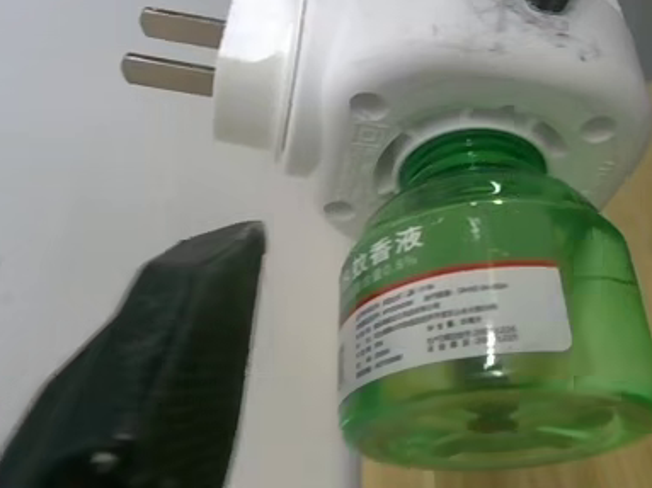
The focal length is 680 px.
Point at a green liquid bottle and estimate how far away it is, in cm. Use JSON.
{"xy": [496, 342], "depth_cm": 7.8}
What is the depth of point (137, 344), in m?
0.07
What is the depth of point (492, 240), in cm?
8.5
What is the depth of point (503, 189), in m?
0.09
